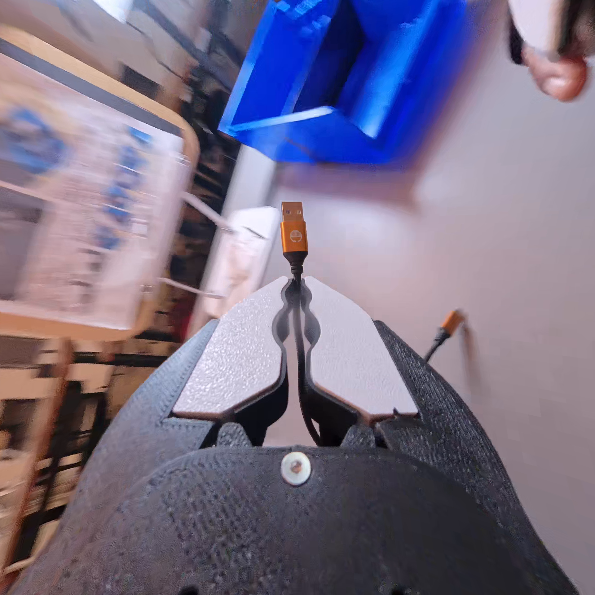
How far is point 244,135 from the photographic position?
401mm

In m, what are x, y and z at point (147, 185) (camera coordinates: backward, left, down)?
(-0.343, 0.205, -0.154)

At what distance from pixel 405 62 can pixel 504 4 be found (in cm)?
11.2

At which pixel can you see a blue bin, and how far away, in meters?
[322,80], 0.351 meters

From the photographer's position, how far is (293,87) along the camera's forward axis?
0.46m

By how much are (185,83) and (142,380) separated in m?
3.06

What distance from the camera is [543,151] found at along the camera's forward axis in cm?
19.9

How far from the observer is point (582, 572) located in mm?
141

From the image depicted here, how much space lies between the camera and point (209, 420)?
0.06 meters

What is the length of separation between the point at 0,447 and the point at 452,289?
220.7cm

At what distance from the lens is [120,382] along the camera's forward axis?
10.307 ft

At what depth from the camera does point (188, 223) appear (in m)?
2.05

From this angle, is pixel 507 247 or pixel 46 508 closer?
pixel 507 247

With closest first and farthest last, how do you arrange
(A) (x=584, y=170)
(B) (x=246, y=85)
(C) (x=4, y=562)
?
(A) (x=584, y=170) < (B) (x=246, y=85) < (C) (x=4, y=562)

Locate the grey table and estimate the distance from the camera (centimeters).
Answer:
(482, 225), 21.6 centimeters

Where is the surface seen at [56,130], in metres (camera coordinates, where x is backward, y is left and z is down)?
(-0.302, 0.292, -0.202)

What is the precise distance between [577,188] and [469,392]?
168 mm

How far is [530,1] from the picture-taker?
102 millimetres

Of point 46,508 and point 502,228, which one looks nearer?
point 502,228
